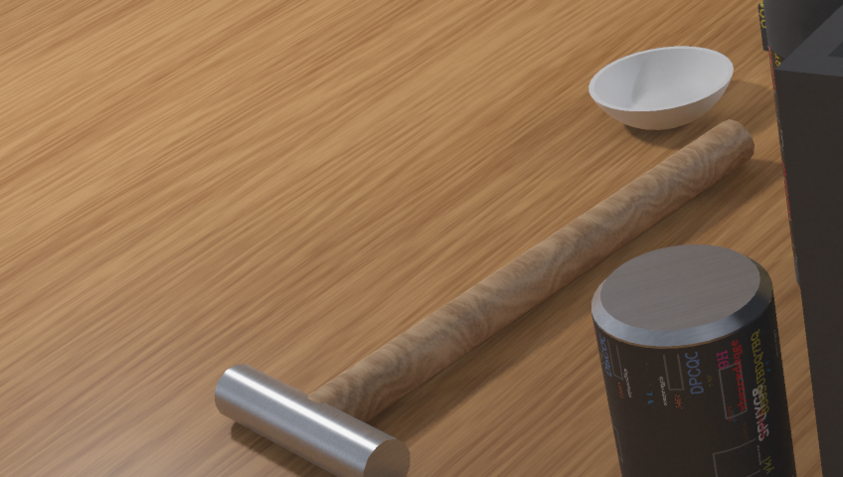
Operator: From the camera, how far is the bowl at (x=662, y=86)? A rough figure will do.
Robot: 42 in.
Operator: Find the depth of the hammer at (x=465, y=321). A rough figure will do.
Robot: 34 in.
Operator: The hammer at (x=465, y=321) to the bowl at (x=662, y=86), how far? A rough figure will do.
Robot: 11 in.
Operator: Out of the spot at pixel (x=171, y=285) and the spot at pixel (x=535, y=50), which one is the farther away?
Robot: The spot at pixel (x=535, y=50).
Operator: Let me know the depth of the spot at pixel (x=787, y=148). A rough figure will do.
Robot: 23 in.
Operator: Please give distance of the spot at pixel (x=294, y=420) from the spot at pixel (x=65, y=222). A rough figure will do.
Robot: 13 in.
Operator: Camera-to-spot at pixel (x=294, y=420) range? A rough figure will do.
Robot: 32 in.
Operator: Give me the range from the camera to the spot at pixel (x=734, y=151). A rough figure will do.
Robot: 38 in.
